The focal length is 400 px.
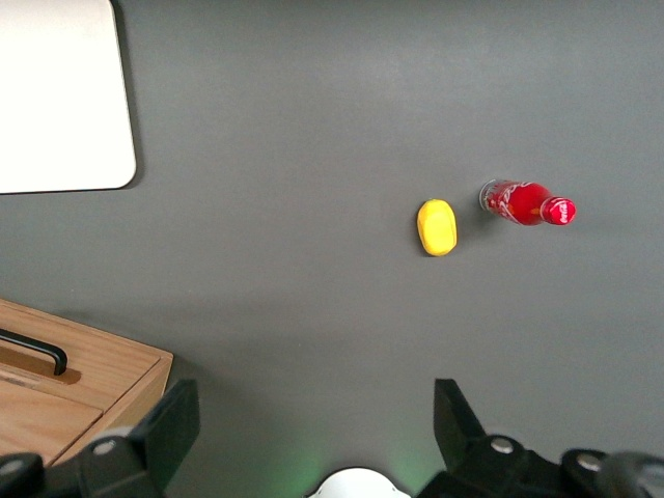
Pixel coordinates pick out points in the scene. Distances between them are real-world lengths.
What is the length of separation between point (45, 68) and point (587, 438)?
1005 millimetres

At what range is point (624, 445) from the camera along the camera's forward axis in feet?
2.202

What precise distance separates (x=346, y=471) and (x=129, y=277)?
0.474 m

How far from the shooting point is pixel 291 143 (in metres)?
0.564

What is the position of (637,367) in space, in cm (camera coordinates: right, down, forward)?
(48.8, 19.2, 64.2)

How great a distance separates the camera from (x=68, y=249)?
59.3 centimetres

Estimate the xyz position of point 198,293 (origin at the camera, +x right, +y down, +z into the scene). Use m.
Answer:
(-0.210, 0.066, 0.609)

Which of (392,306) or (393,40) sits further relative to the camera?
(392,306)

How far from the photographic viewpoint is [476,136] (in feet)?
1.849

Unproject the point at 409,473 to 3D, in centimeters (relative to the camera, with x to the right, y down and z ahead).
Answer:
(12.4, 38.3, 67.8)

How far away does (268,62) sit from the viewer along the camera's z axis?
21.32 inches

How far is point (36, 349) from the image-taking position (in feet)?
1.646

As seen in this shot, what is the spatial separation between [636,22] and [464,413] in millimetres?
660

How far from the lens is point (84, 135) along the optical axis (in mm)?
559

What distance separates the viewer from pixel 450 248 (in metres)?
0.562

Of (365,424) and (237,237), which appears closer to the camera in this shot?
(237,237)

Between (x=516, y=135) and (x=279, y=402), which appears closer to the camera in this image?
(x=516, y=135)

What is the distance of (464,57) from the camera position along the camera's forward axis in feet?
1.779

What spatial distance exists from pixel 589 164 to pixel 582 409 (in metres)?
0.399

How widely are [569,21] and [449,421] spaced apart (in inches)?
24.31

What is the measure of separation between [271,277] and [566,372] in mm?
499
